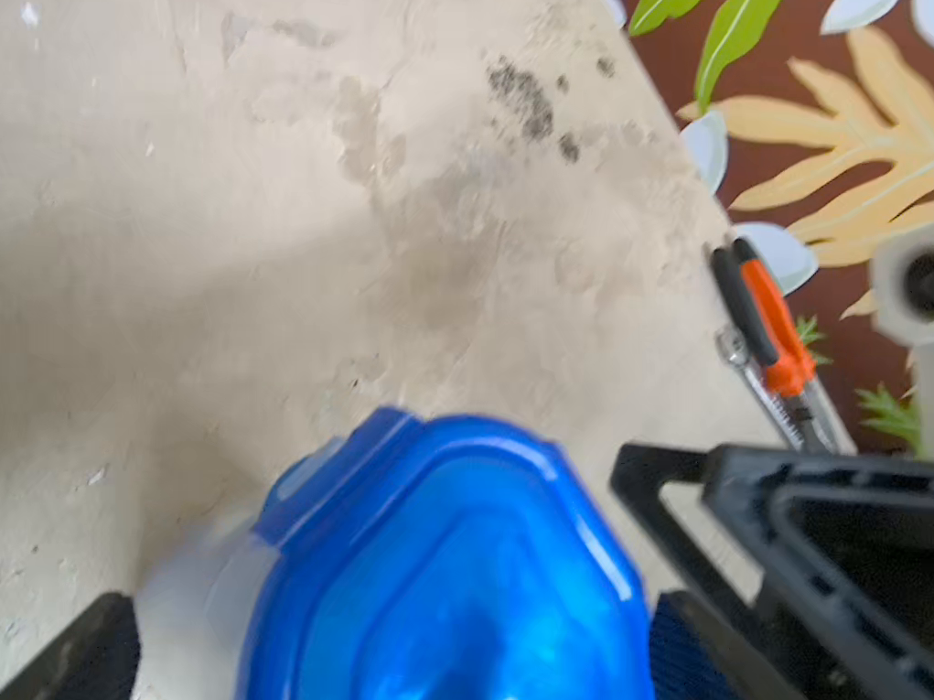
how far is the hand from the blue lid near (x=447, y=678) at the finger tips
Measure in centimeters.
1.2
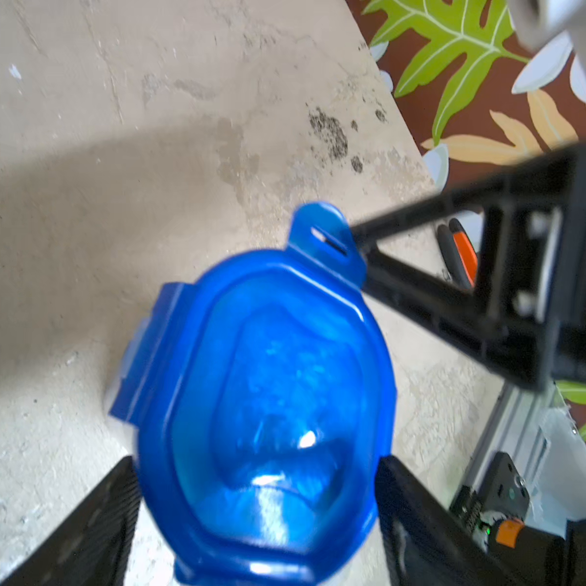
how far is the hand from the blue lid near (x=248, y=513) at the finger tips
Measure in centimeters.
1.2
